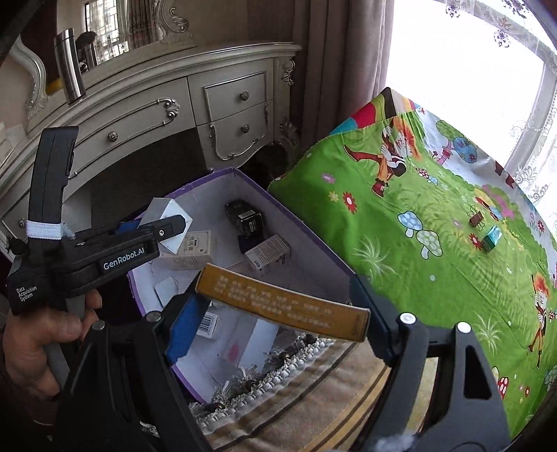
Query: The spot at pixel (298, 216) further away than the spot at pixel (163, 211)? Yes or no?
Result: yes
Query: Compare the depth of the spot at pixel (255, 101) and the spot at pixel (321, 136); which is closer to the camera?
Result: the spot at pixel (255, 101)
Query: The spot at pixel (225, 227) further away than the spot at pixel (378, 377)? Yes or no?
Result: yes
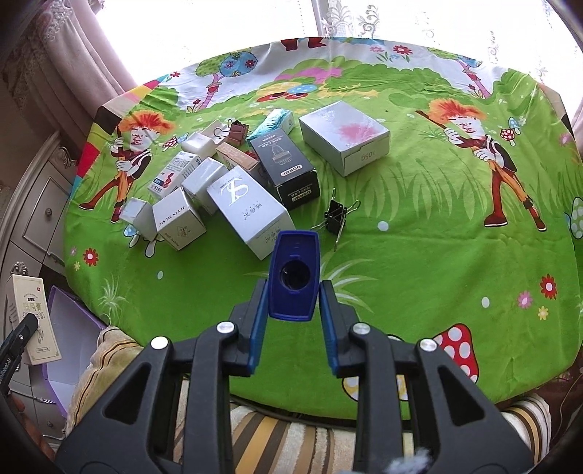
Query: The spot at pixel (374, 306) further away than the spot at pixel (156, 115)? Yes or no?
Result: no
Query: Compare the depth of the spot at pixel (284, 218) and the spot at pixel (136, 109); which is closer to the camera?
Result: the spot at pixel (284, 218)
Query: The spot at pixel (282, 115) further away than the spot at pixel (352, 137)? Yes or no?
Result: yes
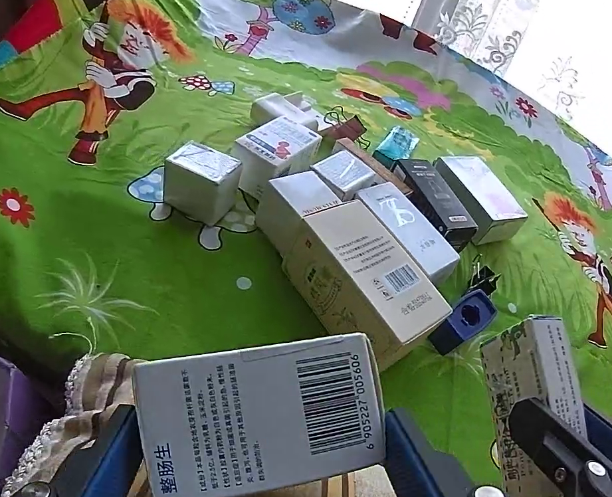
Query: The spot at pixel (79, 434) further away than the spot at pixel (78, 54)? Yes or no?
Result: no
Query: Compare the depth of the spot at pixel (50, 141) and the spot at pixel (154, 412); which is closer to the camera?
Result: the spot at pixel (154, 412)
Query: The spot at pixel (190, 242) further away than the spot at pixel (6, 319)? Yes or no?
Result: yes
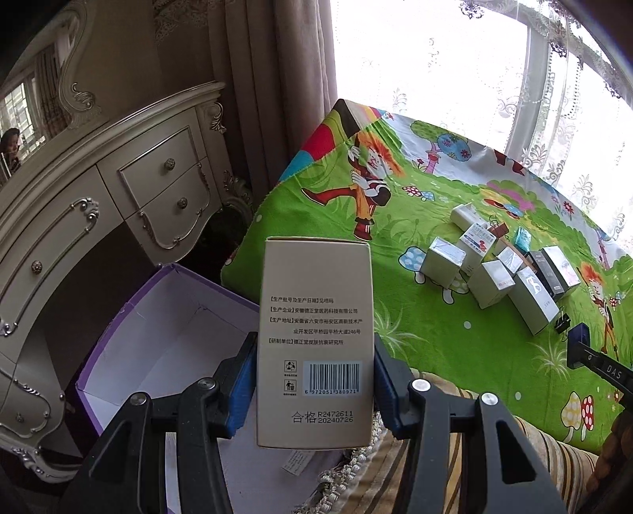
Query: The spot at pixel (351, 415) further away than the spot at pixel (483, 111)? Yes or no?
Result: no
Query: Compare the depth of the spot at pixel (385, 370) and the spot at pixel (361, 244); which is closer to the camera?
Result: the spot at pixel (385, 370)
Query: The spot at pixel (438, 262) further away than the spot at pixel (218, 403)? Yes or no?
Result: yes
